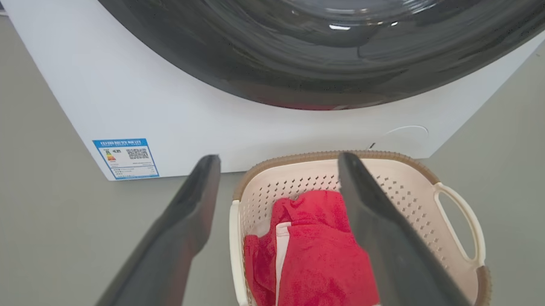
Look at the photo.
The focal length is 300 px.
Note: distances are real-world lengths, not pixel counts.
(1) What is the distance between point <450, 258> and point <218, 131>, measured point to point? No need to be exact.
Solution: ~37 cm
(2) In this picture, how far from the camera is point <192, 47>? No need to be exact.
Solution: ~28 cm
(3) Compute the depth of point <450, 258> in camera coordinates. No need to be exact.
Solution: ~40 cm
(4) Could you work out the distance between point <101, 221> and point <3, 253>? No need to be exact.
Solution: ~13 cm
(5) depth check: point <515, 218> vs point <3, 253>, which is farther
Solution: point <515, 218>
